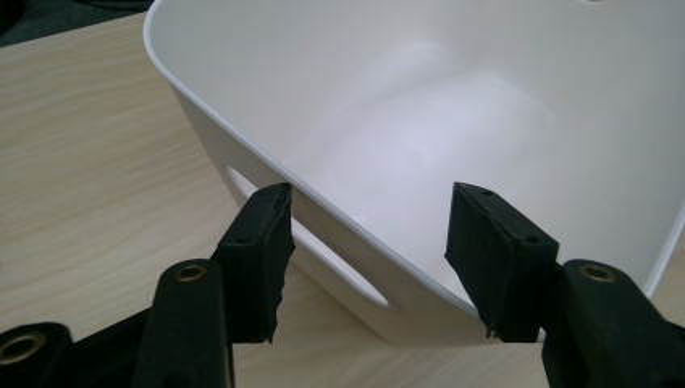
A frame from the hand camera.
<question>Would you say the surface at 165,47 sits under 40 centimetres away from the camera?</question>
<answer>Yes</answer>
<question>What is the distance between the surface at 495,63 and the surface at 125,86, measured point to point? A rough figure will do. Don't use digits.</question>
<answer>Thirty-two centimetres</answer>
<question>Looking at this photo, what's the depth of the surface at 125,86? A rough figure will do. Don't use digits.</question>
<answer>Thirty centimetres</answer>
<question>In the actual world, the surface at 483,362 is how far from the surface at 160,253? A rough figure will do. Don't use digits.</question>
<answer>Twenty-two centimetres</answer>
